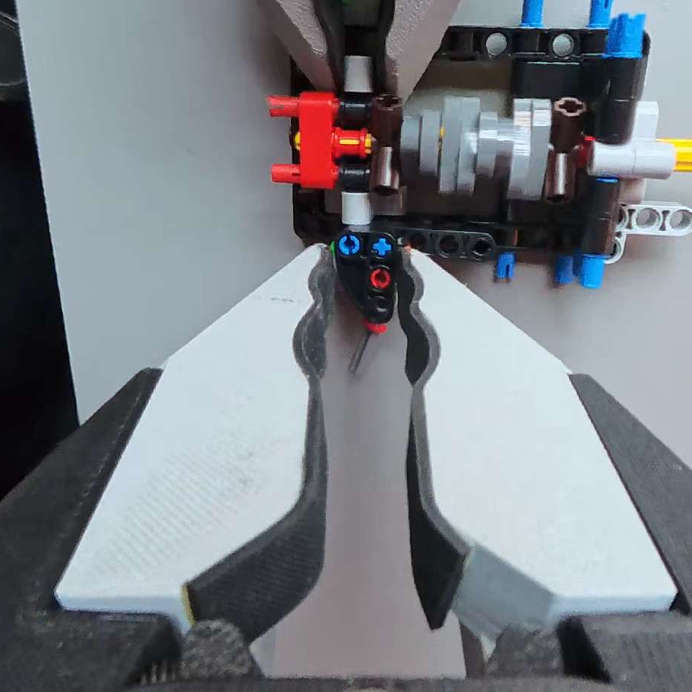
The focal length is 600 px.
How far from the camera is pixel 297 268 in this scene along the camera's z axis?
0.406 ft

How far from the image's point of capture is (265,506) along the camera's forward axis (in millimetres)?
75

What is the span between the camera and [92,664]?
61mm

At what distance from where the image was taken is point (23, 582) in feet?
0.222

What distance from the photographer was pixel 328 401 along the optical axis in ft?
0.645

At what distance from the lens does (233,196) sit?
0.592 feet

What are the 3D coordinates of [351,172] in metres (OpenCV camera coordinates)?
(0.002, -0.044, 0.147)

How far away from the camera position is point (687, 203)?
0.157 m

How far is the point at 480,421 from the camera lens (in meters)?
0.086

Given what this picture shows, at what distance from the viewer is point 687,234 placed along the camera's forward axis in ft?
0.523
